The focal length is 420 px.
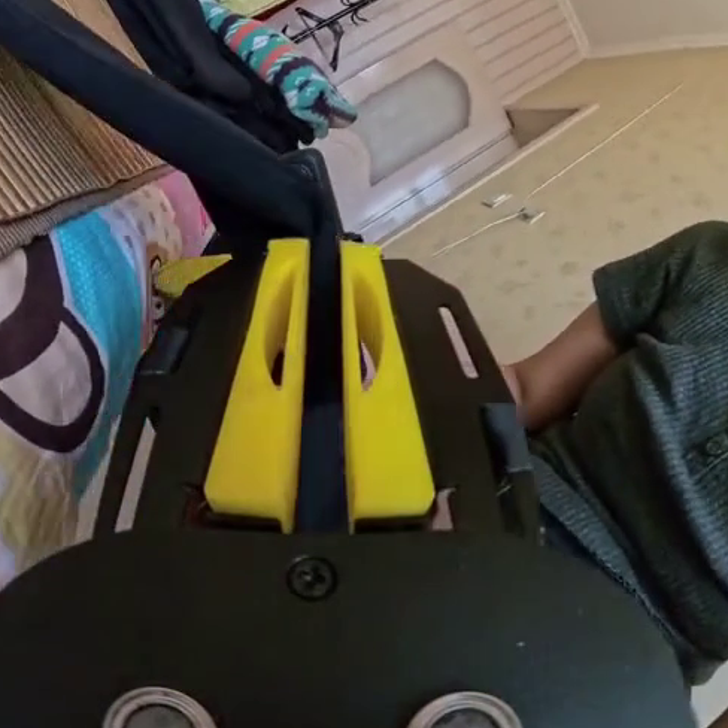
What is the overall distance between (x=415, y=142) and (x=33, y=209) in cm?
310.7

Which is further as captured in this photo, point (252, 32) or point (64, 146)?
point (252, 32)

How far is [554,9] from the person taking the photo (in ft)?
8.102

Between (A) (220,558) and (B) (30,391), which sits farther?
(B) (30,391)

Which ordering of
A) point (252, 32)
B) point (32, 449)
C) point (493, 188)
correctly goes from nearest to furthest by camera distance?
point (32, 449), point (252, 32), point (493, 188)

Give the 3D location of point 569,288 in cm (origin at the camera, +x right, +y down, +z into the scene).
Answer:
(64.5, -20.6, 123.2)

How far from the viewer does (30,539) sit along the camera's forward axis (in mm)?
127

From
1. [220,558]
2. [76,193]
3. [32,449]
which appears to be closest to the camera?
[220,558]

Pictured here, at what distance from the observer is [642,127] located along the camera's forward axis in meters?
1.584

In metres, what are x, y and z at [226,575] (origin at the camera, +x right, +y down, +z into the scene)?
(-0.018, 0.030, 0.054)

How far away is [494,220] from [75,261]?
6.045ft

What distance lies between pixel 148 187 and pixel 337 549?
1.210 feet

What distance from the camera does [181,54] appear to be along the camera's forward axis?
0.574 m

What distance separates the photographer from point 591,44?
265.5 centimetres

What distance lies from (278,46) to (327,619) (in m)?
1.107

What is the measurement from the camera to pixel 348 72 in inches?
95.92

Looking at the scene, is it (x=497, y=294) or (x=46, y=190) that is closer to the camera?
(x=46, y=190)

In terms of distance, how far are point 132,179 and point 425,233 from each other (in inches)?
74.23

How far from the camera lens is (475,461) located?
7.6 cm

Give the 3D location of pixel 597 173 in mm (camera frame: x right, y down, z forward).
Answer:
(1042, -761, 1558)

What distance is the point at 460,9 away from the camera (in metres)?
2.344

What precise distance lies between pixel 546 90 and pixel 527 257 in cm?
220.9

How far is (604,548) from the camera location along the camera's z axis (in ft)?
1.233
